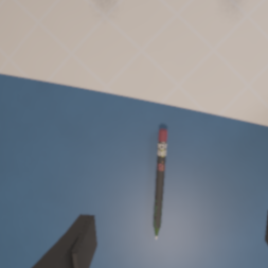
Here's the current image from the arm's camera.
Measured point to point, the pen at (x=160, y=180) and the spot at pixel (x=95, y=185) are 6.7 cm apart.
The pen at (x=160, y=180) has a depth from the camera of 30.8 cm.
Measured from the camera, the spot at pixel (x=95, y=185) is 32.3 cm away.
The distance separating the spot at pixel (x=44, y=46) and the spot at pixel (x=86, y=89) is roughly 6.1 cm.
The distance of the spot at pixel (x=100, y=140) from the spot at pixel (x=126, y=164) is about 3.5 cm.
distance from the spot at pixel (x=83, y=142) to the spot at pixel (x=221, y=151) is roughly 13.6 cm
